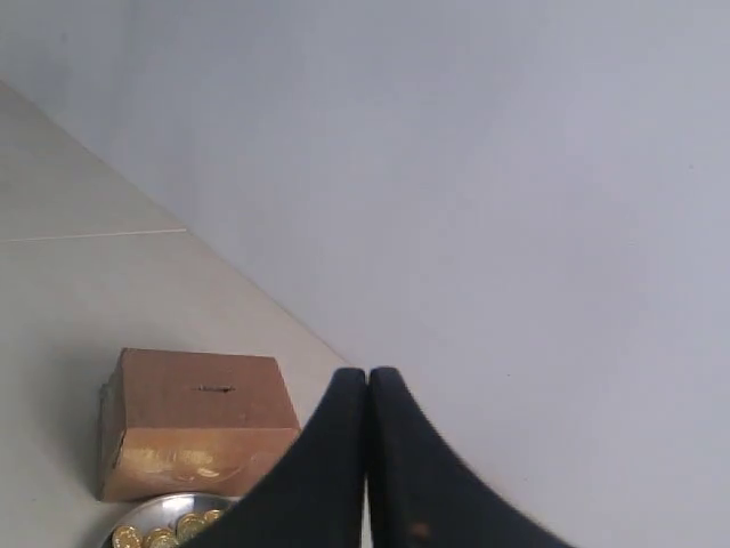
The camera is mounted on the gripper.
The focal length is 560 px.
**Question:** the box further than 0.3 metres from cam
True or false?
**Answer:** true

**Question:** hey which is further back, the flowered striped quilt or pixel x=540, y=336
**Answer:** not visible

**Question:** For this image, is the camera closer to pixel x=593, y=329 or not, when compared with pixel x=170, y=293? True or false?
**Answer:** true

